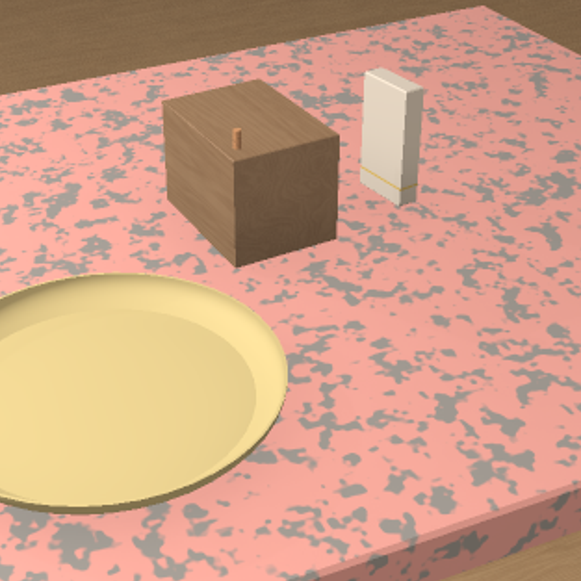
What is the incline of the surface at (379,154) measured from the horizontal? 90 deg.
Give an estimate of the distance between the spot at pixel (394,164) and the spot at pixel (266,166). 104 millimetres.
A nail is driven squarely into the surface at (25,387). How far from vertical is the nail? 0 deg.
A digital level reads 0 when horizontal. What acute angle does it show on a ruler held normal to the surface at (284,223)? 0 deg.
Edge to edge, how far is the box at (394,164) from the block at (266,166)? 48 millimetres.
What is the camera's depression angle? 33 deg.
